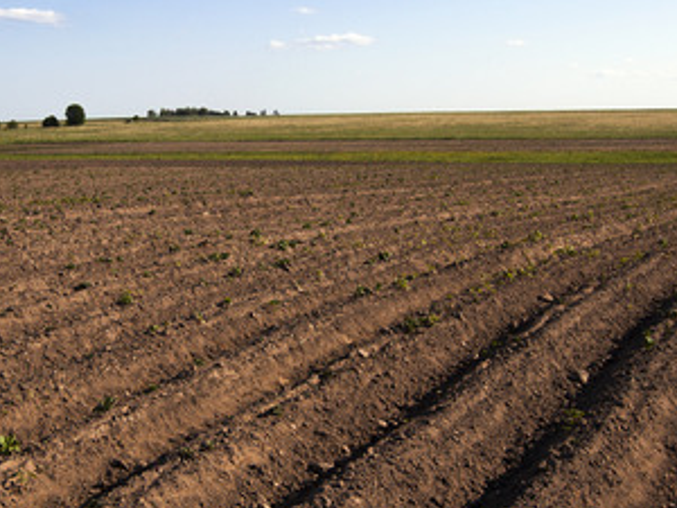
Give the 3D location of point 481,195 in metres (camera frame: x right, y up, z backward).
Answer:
(5.15, 2.13, -35.78)

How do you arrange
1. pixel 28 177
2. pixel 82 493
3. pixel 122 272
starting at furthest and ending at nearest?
pixel 28 177, pixel 122 272, pixel 82 493

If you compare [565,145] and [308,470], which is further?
[565,145]

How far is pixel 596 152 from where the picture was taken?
69.4 metres

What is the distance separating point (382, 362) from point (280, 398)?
1971mm

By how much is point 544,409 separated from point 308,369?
2853 millimetres

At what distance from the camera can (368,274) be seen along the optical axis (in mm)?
17470

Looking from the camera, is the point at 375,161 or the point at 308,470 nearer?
the point at 308,470

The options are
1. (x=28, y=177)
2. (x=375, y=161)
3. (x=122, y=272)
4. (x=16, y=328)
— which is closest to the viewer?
(x=16, y=328)

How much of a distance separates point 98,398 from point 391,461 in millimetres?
3418

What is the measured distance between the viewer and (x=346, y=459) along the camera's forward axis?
8686mm

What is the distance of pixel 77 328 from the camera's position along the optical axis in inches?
496

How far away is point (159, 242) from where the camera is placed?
21.2m

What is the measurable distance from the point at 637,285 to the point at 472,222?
31.7ft

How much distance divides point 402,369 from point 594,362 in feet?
7.99

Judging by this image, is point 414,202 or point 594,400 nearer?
point 594,400

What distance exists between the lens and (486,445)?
904 cm

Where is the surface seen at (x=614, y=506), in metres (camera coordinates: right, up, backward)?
(2.17, -2.02, -7.81)

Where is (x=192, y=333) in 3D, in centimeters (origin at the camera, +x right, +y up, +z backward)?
(-196, -106, -1246)

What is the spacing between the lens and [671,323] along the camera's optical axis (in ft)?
45.1

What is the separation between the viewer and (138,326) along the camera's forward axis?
12.9 meters

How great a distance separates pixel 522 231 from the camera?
80.3 ft

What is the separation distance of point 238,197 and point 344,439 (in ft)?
84.2
